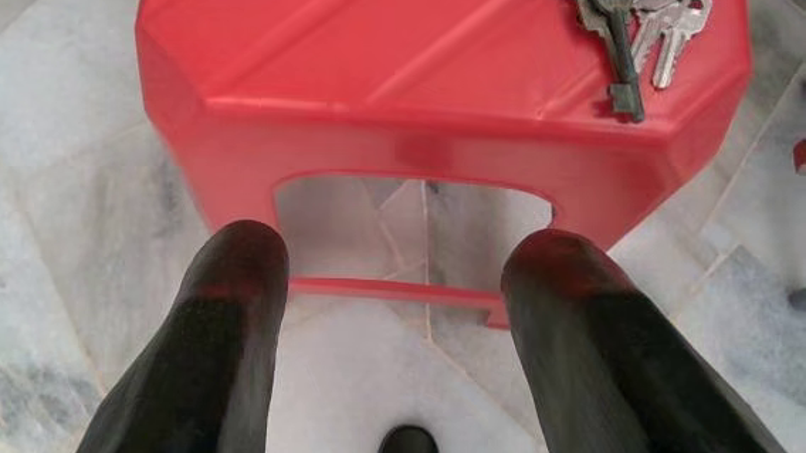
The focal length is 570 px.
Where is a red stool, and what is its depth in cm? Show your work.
Position in the image: (346, 34)
Edges: (141, 71), (748, 71)
Apparent size = 748 - 141 = 607 px
Real size ≈ 24.4 cm
Depth = focal length × real size / apparent size = 570 × 24.4 / 607 = 22.9 cm
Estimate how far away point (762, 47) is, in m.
0.715
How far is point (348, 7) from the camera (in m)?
0.232
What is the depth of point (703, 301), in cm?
64.9
